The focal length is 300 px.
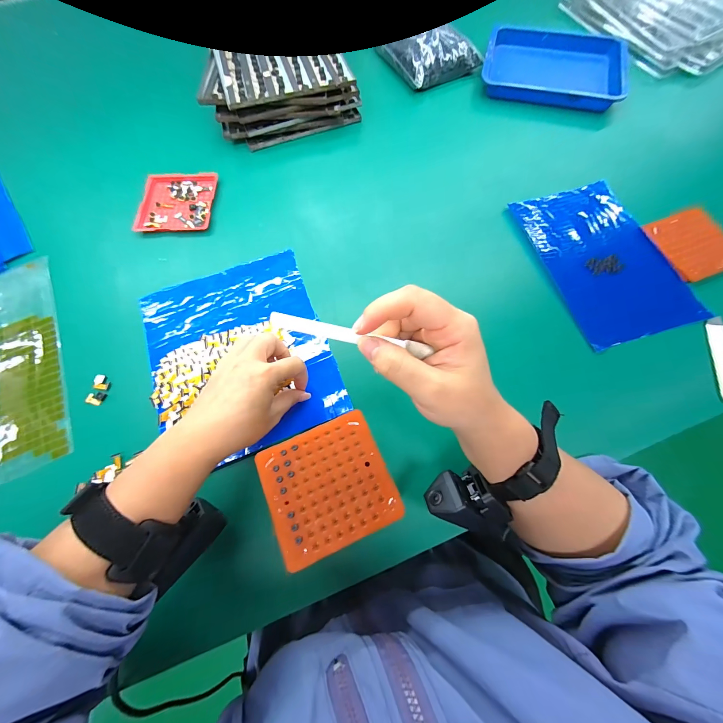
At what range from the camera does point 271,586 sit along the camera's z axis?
264 mm

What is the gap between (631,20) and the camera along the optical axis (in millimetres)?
523

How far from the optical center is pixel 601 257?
0.382 m

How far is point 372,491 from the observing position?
8.69 inches

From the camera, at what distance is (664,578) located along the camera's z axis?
0.680ft

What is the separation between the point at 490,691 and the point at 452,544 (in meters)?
0.190

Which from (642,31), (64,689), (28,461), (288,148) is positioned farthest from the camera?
(642,31)

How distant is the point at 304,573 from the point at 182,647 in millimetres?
110

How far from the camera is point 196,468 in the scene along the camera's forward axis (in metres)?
0.219

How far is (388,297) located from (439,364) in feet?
0.167

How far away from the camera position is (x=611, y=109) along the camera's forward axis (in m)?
0.477

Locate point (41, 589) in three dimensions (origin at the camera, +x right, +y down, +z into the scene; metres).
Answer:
(-0.170, 0.121, 0.162)

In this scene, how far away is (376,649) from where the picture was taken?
0.210 metres

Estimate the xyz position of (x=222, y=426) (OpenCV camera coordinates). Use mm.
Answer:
(-105, 49, 230)

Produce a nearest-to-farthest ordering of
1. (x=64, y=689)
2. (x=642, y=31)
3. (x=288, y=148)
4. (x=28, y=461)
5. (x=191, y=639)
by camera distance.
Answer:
1. (x=64, y=689)
2. (x=191, y=639)
3. (x=28, y=461)
4. (x=288, y=148)
5. (x=642, y=31)

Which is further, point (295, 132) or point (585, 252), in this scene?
point (295, 132)

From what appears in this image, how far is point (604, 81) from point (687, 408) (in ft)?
1.787

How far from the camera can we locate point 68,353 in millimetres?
345

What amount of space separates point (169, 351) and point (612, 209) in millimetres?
591

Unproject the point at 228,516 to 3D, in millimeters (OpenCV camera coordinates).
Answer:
(-125, 145, 285)

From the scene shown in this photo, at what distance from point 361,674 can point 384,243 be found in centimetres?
40.0

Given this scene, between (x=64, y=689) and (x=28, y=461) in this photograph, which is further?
(x=28, y=461)

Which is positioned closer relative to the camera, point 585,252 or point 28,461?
point 28,461
